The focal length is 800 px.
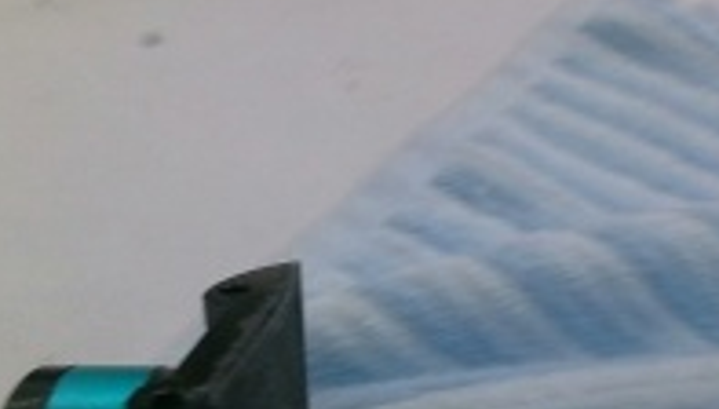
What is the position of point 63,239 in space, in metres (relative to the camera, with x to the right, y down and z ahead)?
(-0.063, 0.008, 0.179)

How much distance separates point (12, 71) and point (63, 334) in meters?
0.092

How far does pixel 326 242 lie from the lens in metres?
0.182

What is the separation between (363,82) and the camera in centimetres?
23.2

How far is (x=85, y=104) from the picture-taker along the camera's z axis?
21.5 cm

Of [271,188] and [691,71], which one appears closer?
[271,188]

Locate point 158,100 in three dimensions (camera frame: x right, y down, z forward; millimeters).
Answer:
(-51, -26, 218)

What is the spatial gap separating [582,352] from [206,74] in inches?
5.10

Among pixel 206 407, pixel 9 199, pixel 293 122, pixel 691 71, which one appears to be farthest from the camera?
pixel 691 71

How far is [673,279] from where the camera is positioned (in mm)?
164

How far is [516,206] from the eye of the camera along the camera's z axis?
19.6cm

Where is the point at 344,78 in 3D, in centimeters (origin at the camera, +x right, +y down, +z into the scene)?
(-0.3, -3.5, 23.2)

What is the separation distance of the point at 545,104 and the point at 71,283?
0.448ft

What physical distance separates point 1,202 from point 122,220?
0.087ft

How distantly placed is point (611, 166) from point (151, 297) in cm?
12.2

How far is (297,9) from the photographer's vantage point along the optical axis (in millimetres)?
258

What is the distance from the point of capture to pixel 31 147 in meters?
0.200

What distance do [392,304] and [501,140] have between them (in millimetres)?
77

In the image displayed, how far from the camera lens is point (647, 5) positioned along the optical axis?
0.282 meters

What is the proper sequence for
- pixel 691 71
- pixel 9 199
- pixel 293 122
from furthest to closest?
pixel 691 71 > pixel 293 122 > pixel 9 199

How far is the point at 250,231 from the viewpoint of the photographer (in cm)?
18.4

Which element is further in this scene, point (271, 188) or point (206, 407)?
point (271, 188)
